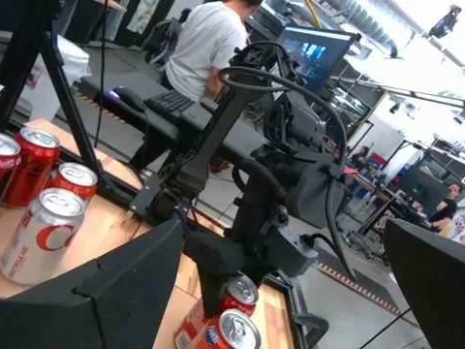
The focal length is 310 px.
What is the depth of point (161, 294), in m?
0.089
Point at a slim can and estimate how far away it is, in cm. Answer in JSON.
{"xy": [231, 333], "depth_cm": 33.0}
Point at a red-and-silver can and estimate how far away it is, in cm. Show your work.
Location: (51, 221)
Edges: (18, 282), (68, 191)
Apparent span = sqrt((68 - 18)**2 + (282 - 191)**2) = 104 px
True span ~ 13.2 cm
Distance from the camera = focal length * true span / apparent span = 310 * 13.2 / 104 = 39.3 cm
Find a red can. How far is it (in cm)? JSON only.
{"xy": [241, 296], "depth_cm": 38.1}
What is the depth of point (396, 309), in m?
3.503
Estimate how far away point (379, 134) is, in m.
5.170
